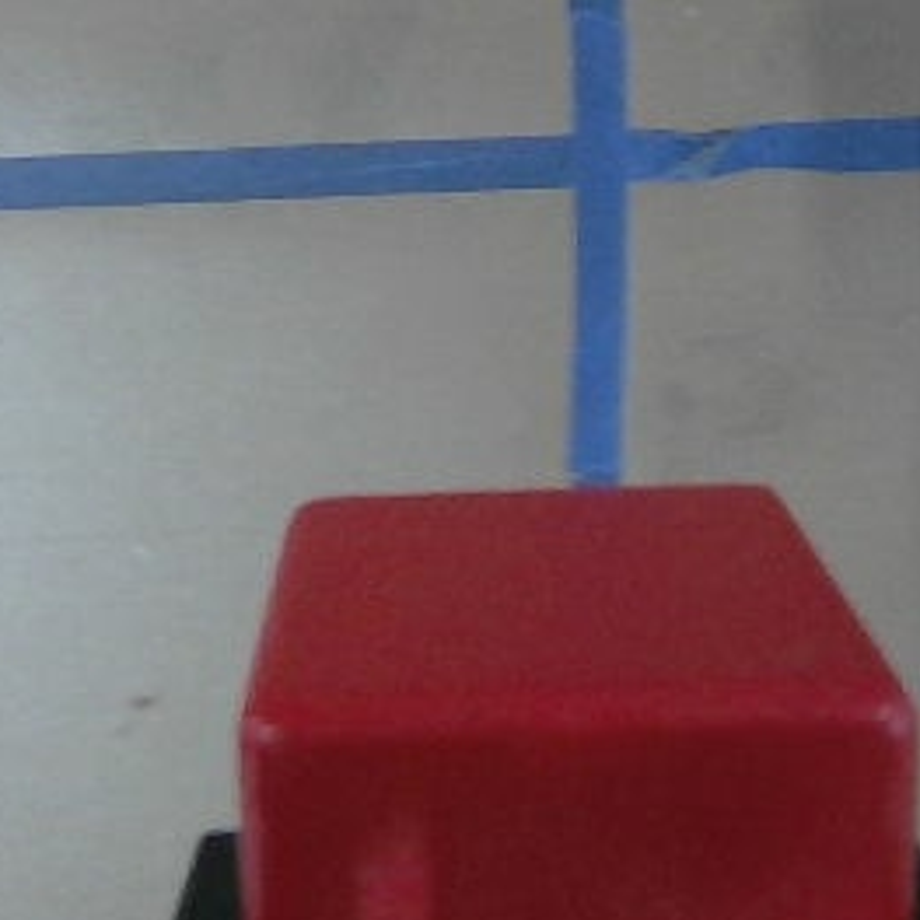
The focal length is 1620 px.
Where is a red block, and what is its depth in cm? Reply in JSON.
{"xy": [582, 739], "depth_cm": 11.7}
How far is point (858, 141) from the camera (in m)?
0.29
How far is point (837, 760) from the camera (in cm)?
11.7
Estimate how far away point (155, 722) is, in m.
0.33
